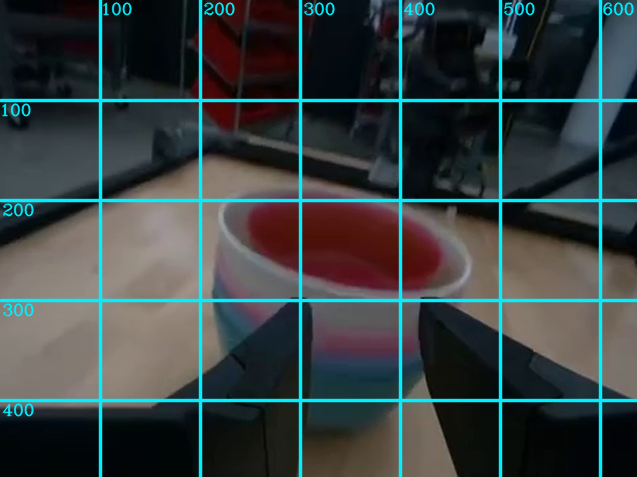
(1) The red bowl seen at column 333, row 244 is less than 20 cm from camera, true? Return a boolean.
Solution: false
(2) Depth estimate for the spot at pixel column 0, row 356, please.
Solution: approx. 29 cm
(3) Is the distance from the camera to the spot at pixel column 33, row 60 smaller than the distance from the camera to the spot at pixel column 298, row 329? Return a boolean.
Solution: false
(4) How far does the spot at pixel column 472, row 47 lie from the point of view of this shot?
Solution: approx. 52 cm
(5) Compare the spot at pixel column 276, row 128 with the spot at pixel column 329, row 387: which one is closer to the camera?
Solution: the spot at pixel column 329, row 387
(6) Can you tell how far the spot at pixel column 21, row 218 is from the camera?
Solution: approx. 43 cm
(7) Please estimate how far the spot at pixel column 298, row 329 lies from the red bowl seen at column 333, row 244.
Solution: approx. 24 cm
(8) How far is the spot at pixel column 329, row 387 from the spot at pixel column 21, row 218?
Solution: approx. 38 cm
